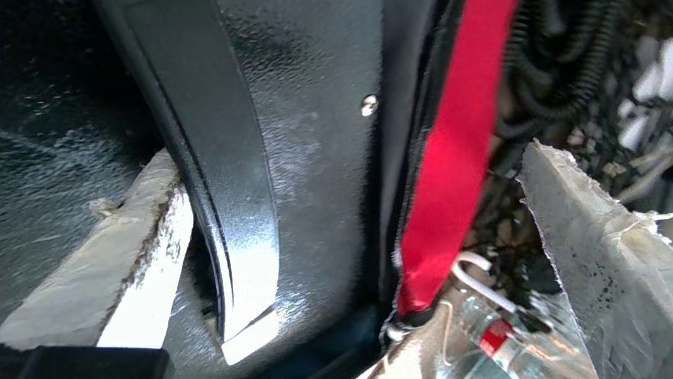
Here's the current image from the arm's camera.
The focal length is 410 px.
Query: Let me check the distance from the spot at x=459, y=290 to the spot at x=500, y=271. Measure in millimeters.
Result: Going straight from the spot at x=459, y=290 to the spot at x=500, y=271 covers 72 mm.
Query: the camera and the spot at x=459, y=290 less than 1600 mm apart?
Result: yes
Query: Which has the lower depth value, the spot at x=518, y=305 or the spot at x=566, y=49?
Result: Of the spot at x=566, y=49 and the spot at x=518, y=305, the one nearer the lens is the spot at x=566, y=49.
